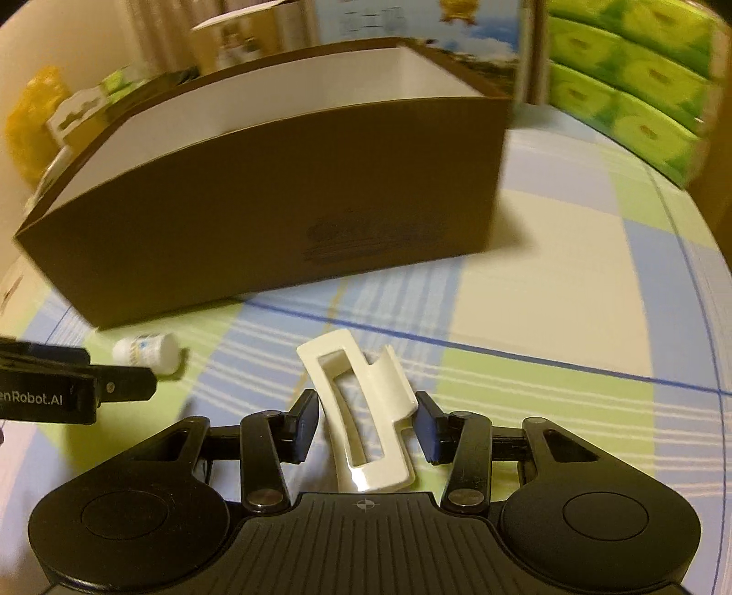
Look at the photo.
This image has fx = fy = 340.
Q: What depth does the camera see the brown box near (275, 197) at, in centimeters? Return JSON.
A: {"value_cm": 17.6}
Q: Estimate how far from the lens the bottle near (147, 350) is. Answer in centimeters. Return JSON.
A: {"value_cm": 18.8}
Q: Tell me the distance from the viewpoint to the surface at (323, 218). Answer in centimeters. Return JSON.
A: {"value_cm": 19.3}
